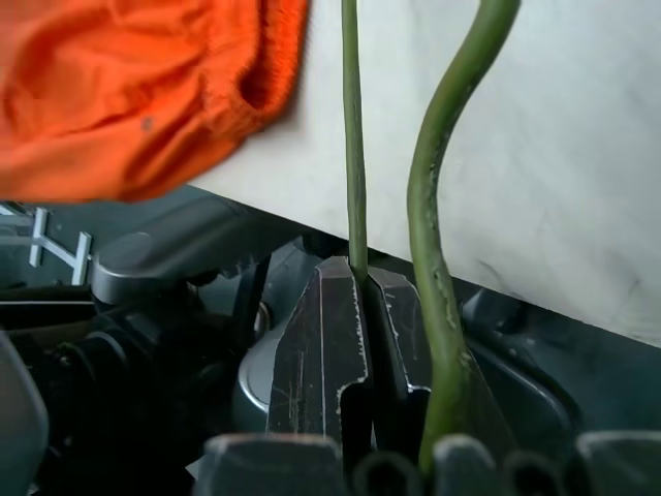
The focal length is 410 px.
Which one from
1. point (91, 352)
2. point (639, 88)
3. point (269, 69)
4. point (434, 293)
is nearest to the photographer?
point (434, 293)

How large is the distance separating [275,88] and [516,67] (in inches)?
3.31

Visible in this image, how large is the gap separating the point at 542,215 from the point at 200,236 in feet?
1.194

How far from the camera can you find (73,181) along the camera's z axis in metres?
0.226

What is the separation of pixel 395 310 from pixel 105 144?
0.183m

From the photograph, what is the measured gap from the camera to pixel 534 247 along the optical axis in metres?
0.117

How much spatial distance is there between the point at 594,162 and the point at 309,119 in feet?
0.317

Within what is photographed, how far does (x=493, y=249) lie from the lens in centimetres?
12.4

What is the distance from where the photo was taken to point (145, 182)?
19.2 centimetres

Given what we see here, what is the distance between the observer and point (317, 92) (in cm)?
15.7

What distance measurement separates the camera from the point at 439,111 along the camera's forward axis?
5.8cm

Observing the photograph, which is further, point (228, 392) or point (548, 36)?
point (228, 392)

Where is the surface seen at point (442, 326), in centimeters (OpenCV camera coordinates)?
(1.6, 1.1, 5.6)

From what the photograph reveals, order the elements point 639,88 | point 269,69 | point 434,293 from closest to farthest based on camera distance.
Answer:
point 434,293, point 639,88, point 269,69

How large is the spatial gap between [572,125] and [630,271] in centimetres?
4.2

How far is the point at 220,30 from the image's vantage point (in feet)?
0.546

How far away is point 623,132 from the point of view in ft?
0.343

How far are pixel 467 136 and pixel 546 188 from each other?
1.11 inches

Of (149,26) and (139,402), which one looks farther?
(139,402)

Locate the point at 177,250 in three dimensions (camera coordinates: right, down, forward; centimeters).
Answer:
(-14.4, 0.6, 40.3)

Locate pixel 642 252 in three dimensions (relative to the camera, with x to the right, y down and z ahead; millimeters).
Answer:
(82, 2, 104)

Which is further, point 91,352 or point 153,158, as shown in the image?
point 91,352

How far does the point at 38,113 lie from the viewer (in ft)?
0.835
